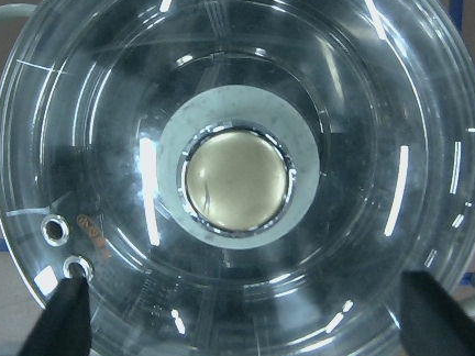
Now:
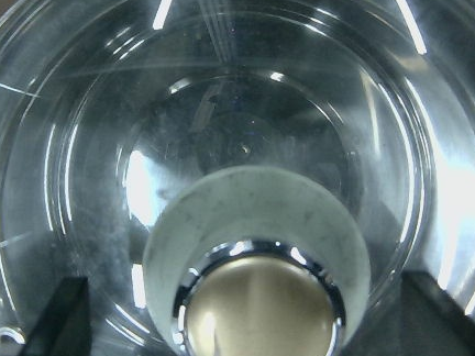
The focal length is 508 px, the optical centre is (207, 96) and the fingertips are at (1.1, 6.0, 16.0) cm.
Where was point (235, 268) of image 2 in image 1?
[220, 140]
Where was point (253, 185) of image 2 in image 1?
[235, 97]
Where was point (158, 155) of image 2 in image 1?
[166, 115]
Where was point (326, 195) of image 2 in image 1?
[286, 105]
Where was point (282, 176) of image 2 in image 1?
[256, 91]
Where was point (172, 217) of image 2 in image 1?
[177, 121]
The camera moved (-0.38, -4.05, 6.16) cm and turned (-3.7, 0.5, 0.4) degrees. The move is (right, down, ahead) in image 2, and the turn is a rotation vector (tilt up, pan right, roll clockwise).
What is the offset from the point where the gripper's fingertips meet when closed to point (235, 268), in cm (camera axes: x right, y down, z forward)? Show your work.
Same point in image 1: (220, 140)
Lens distortion: small
Corrected for the turn = (220, 140) rotated by (3.7, -0.5, -0.4) degrees = (216, 107)
Disparity in y = 107 - 268 = -161 px
Pixels from centre = 107 - 96 = 11 px
Depth = (focal length × move down - pixels from centre × move ahead) / disparity = (508 × (-4.05) - 11 × 6.16) / (-161) = (-2057.4 - 67.76) / (-161) = -2125.16 / (-161) = 13.2 cm
Right of the camera = (x - centre x) × depth / focal length = (235 - 207) × 13.2 / 508 = 0.7 cm
Down from the camera = (y - centre y) × depth / focal length = (268 - 96) × 13.2 / 508 = 4.5 cm
Offset = (right, down, depth) - fingertips = (0.7, 4.5, 13.2) - (1.1, 6.0, 16.0) = (-0.4, -1.5, -2.8) cm
If I closed now, would that point be between the fingertips? maybe
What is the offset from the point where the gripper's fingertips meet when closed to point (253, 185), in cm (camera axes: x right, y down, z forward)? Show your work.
Same point in image 1: (235, 97)
Lens distortion: small
Corrected for the turn = (235, 97) rotated by (3.7, -0.5, -0.4) degrees = (230, 64)
Disparity in y = 64 - 185 = -121 px
Pixels from centre = 64 - 96 = -32 px
Depth = (focal length × move down - pixels from centre × move ahead) / disparity = (508 × (-4.05) - (-32) × 6.16) / (-121) = (-2057.4 - (-197.12)) / (-121) = -1860.28 / (-121) = 15.4 cm
Right of the camera = (x - centre x) × depth / focal length = (253 - 207) × 15.4 / 508 = 1.4 cm
Down from the camera = (y - centre y) × depth / focal length = (185 - 96) × 15.4 / 508 = 2.7 cm
Offset = (right, down, depth) - fingertips = (1.4, 2.7, 15.4) - (1.1, 6.0, 16.0) = (0.3, -3.3, -0.6) cm
If I closed now, would that point be between the fingertips? no
